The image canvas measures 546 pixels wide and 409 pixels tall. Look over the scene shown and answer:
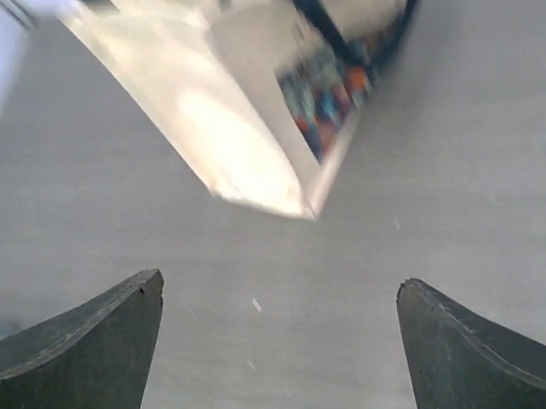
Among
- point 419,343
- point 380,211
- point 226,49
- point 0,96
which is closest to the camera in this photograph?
point 419,343

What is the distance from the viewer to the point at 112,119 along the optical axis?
696mm

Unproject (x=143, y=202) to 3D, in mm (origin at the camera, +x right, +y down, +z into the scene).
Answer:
(-167, -2, 614)

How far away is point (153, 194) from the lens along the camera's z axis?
2.011 ft

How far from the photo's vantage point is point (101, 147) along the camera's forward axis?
26.89 inches

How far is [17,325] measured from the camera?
0.619 metres

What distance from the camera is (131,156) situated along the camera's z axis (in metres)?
0.652

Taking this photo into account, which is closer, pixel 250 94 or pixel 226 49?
pixel 226 49

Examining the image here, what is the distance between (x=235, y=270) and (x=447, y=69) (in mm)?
323

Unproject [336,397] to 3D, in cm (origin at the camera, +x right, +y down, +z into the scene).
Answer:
(5.9, 18.2, 43.2)

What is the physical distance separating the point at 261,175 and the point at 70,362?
413 mm

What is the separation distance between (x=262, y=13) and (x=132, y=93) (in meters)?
0.167

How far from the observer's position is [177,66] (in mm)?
415

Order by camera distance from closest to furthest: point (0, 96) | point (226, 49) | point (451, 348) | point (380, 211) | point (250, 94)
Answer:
1. point (451, 348)
2. point (226, 49)
3. point (250, 94)
4. point (380, 211)
5. point (0, 96)

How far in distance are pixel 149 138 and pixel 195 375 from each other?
325 millimetres

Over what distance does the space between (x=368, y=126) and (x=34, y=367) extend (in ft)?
1.605

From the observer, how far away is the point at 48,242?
25.73 inches

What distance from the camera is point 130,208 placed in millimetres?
619

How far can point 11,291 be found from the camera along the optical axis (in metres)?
0.646

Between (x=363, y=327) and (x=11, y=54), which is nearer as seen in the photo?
(x=363, y=327)

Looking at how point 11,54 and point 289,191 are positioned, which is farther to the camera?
point 11,54

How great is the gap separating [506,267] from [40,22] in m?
0.863

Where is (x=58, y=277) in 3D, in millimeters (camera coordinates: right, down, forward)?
(-283, 96, 623)
